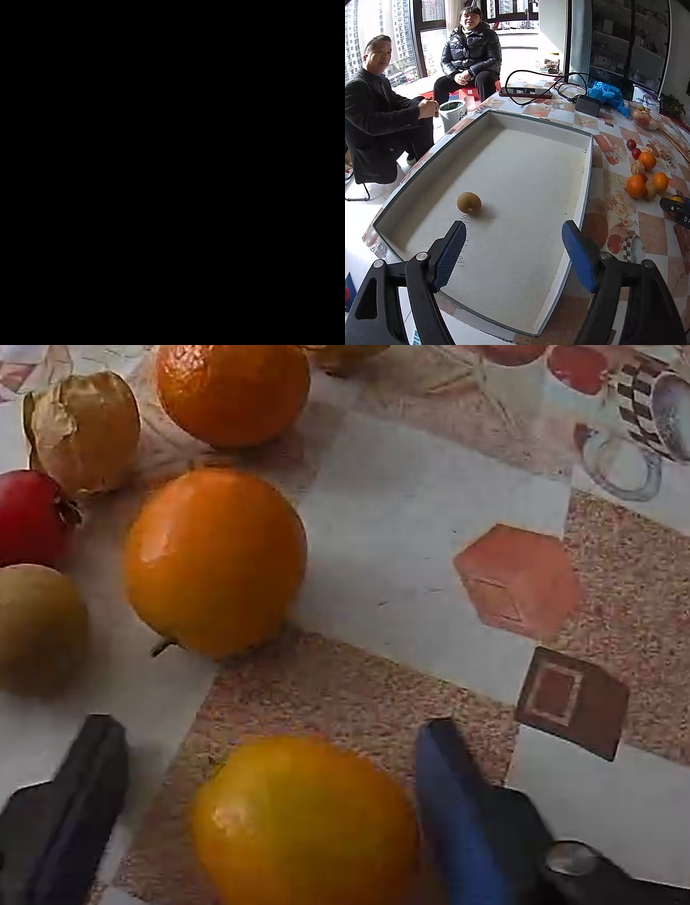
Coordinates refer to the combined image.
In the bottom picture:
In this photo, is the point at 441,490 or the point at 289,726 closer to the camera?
the point at 289,726

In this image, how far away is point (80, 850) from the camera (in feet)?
0.283

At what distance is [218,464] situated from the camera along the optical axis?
0.157m

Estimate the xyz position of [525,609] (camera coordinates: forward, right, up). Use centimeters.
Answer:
(14.7, 4.2, 0.3)

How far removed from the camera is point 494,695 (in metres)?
0.136

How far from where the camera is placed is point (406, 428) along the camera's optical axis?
170mm

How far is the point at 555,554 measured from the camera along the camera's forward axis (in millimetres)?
155

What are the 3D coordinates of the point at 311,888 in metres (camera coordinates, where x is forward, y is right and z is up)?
(0.090, -0.004, -0.039)

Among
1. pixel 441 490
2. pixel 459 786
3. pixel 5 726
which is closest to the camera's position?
pixel 459 786

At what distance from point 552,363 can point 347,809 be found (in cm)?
16.3

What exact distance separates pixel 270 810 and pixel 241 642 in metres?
0.040

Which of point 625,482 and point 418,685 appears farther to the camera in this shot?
point 625,482

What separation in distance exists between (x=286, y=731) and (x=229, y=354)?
82mm

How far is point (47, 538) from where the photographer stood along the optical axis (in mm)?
127

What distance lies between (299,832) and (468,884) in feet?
0.085

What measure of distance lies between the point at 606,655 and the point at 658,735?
0.023 metres

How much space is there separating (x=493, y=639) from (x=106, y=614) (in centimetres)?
8.4

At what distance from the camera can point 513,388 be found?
0.184 m

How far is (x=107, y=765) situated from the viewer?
0.335 feet

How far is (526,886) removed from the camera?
0.256ft

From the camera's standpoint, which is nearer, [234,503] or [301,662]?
[234,503]

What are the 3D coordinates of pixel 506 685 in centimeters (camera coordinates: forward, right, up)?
(13.8, 3.5, -1.3)

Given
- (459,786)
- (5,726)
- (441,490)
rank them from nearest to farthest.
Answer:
1. (459,786)
2. (5,726)
3. (441,490)
